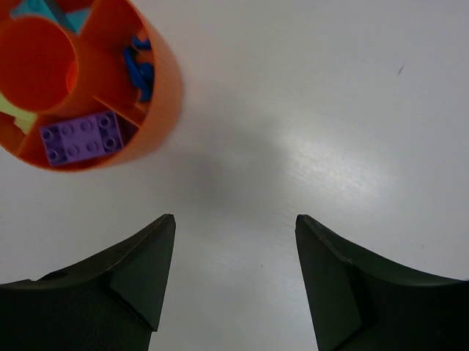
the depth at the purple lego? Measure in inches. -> 8.8 inches.
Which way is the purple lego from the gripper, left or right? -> Left.
